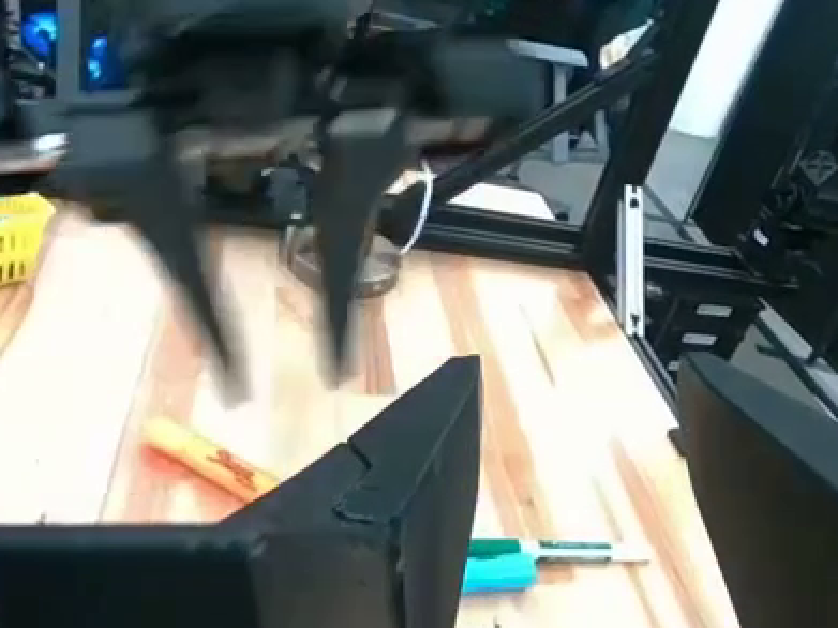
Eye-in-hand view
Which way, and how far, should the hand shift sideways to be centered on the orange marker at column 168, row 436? left by 8.4 inches
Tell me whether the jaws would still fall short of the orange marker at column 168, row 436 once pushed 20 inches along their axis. no
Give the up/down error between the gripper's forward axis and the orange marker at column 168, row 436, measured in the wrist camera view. down by 6.7 inches
